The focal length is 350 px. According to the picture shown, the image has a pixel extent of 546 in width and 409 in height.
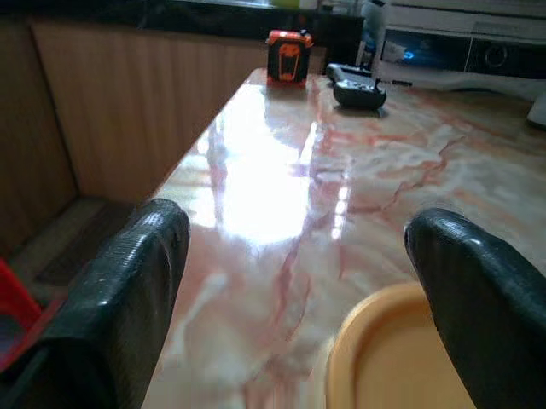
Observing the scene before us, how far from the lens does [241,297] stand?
233mm

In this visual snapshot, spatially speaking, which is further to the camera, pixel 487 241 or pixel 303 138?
pixel 303 138

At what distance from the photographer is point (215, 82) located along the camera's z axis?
1.095m

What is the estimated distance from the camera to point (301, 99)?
0.625 metres

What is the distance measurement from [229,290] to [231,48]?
0.961 m

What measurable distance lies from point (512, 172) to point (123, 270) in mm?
494

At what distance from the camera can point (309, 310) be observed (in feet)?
0.751

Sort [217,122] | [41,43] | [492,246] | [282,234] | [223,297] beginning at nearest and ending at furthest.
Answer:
[492,246]
[223,297]
[282,234]
[217,122]
[41,43]

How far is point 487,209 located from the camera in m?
0.353

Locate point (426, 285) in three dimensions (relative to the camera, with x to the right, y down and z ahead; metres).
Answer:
(0.041, 0.023, 0.094)

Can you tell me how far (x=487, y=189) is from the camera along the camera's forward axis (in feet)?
1.275

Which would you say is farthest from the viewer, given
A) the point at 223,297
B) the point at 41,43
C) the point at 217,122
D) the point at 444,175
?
the point at 41,43

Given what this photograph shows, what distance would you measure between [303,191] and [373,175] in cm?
9.5

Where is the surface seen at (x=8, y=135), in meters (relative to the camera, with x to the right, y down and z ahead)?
(-0.833, -0.207, 1.049)

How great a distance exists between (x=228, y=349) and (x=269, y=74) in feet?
1.934

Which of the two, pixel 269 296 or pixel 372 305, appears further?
pixel 269 296

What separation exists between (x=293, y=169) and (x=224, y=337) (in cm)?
22.8

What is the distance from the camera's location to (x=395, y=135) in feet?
1.661

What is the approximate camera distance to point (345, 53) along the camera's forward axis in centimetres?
101.1

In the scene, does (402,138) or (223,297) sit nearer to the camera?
(223,297)

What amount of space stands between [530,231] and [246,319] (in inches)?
11.13

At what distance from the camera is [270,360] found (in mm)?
197

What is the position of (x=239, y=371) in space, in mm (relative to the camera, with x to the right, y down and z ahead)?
(-22, 94, 189)
